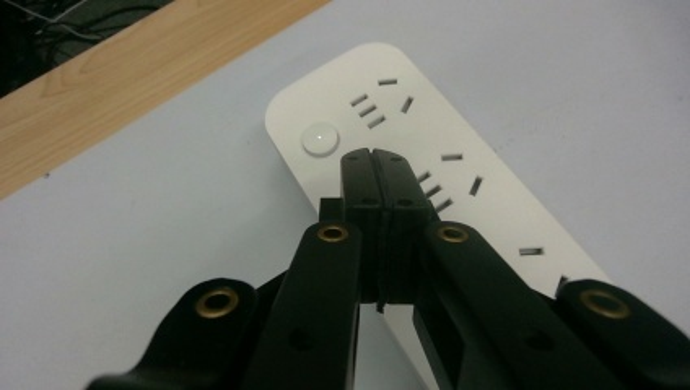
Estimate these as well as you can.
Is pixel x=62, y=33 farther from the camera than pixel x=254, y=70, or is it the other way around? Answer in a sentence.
Comparing pixel x=254, y=70 and pixel x=62, y=33, the more distant object is pixel x=62, y=33.

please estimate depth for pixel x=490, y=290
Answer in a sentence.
The image puts pixel x=490, y=290 at a depth of 6.0 cm.

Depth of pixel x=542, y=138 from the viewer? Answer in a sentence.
The distance from the camera to pixel x=542, y=138 comes out to 16.5 cm.

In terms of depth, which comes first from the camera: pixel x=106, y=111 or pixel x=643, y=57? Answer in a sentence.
In the comparison between pixel x=106, y=111 and pixel x=643, y=57, the closer to the camera is pixel x=643, y=57.

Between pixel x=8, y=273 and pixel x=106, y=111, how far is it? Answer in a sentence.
In the real scene, pixel x=106, y=111 and pixel x=8, y=273 are separated by 11.1 cm, point to point.

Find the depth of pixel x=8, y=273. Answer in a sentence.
The camera sees pixel x=8, y=273 at a depth of 17.7 cm.

